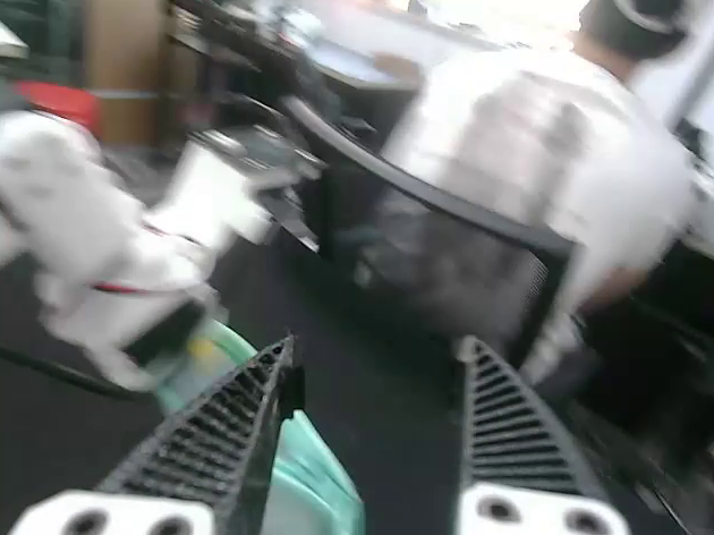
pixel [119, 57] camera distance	2.08 metres.
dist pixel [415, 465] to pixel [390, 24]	2.40 metres.
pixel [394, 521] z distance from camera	0.39 metres.
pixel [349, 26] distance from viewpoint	2.55 metres.
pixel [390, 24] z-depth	2.44 metres.
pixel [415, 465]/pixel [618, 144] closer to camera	Pixel [415, 465].
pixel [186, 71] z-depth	2.26 metres.
